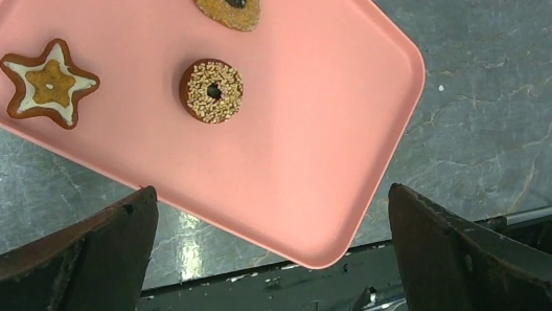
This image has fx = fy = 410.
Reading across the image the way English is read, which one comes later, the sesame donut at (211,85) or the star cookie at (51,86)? The sesame donut
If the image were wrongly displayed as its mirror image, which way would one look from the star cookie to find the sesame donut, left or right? Left
